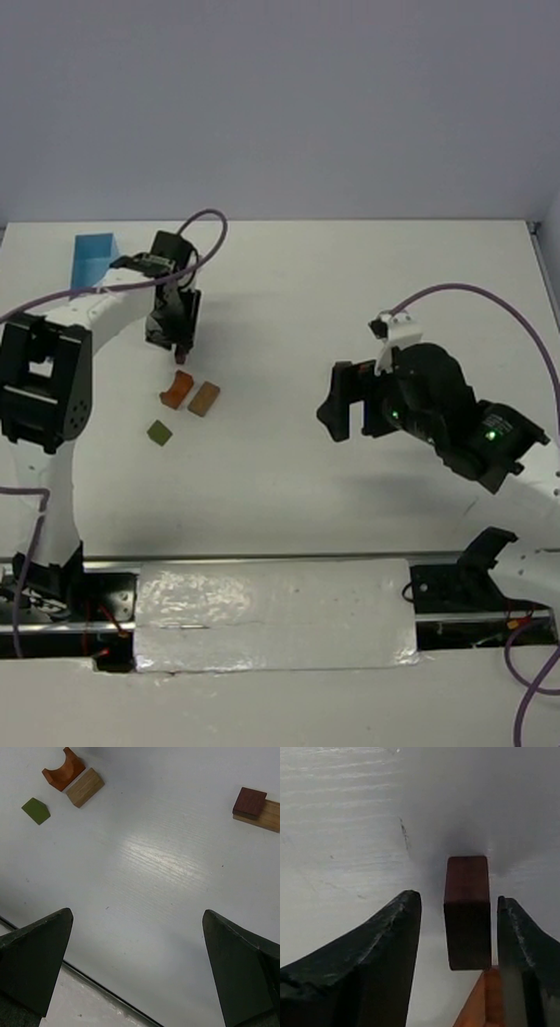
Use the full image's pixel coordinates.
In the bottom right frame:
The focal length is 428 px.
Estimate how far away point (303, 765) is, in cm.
14.4
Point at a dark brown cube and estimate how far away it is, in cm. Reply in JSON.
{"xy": [468, 919], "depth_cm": 13.9}
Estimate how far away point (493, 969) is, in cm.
18.6
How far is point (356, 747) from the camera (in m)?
0.141
